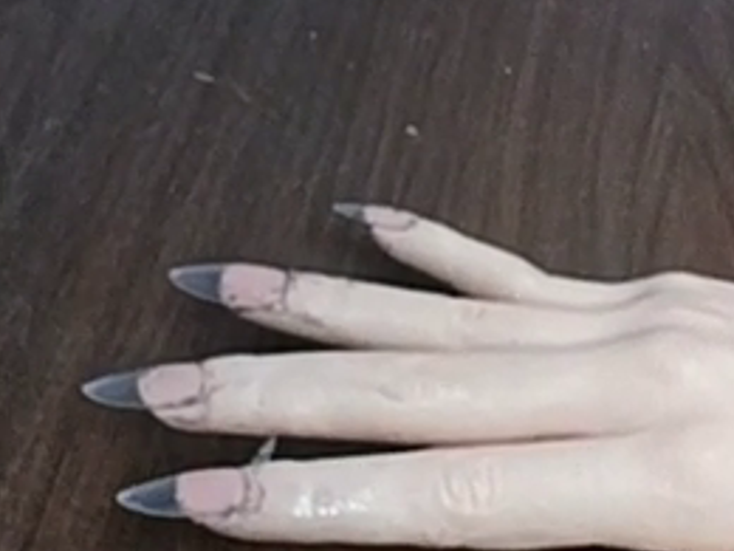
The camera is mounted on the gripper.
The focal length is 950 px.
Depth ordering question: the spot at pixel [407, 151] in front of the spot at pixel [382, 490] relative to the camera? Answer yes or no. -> no
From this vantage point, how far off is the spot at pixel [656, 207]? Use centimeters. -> around 24.3 centimeters
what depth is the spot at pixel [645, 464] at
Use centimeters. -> around 15.5 centimeters
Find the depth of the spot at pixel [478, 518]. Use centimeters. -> around 15.1 centimeters
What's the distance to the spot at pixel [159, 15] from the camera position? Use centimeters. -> around 25.0 centimeters
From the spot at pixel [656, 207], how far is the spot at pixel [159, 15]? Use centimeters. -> around 14.4 centimeters
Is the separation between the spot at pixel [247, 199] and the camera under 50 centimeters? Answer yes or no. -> yes
